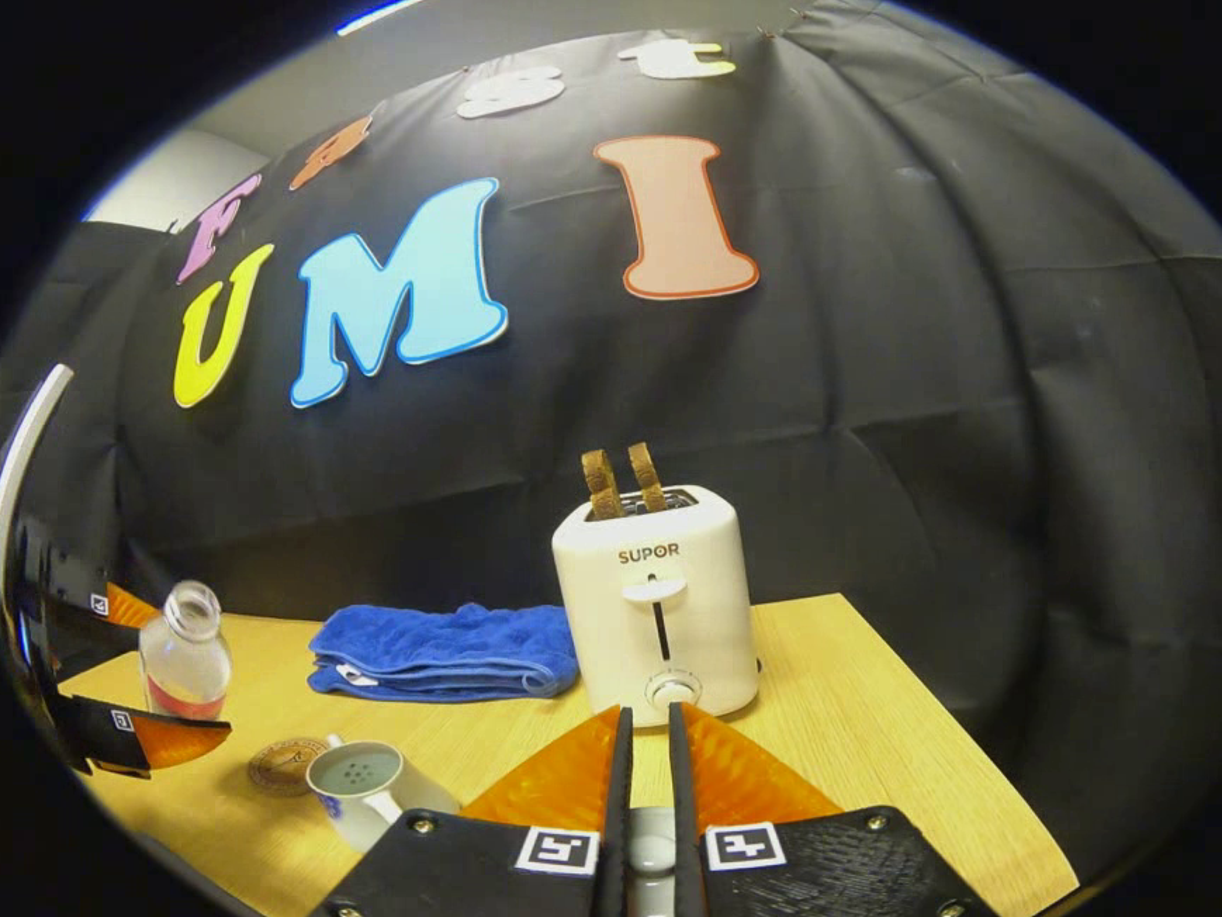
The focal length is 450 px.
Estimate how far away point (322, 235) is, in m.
0.434
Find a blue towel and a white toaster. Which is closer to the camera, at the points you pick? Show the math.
Blue towel: pixel (477, 653), depth ~ 37.2 cm
White toaster: pixel (651, 575), depth ~ 25.8 cm
Comparison: 25.8 < 37.2
Closer: white toaster
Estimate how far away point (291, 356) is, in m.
0.463
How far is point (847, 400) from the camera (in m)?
0.449
